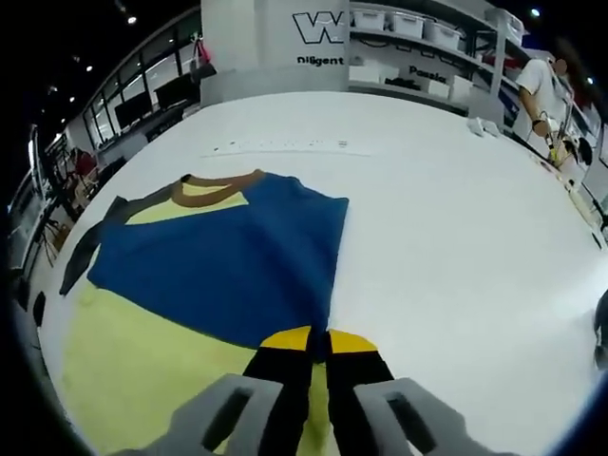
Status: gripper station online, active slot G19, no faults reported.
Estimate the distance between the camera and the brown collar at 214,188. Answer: The camera sees the brown collar at 214,188 at a depth of 22.4 cm.
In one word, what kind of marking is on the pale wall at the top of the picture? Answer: Lettering
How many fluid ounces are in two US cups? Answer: Two US cups equal 16 US fluid ounces.
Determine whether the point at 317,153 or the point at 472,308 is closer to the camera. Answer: The nearer to the camera, of the point at 317,153 and the point at 472,308, is the point at 472,308.
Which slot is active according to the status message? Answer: Slot G19
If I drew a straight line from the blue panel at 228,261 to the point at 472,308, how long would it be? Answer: Going straight from the blue panel at 228,261 to the point at 472,308 covers 20.3 cm.
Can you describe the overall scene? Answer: A gripper with yellow-topped fingertips reaches over a big white table where a piece of clothing is partly folded. Behind the table are shelves holding bins, a wall with lettering, and a row of windows on the left. A person in a light top stands on the right side.
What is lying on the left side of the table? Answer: It is a long-sleeved shirt in several colors.
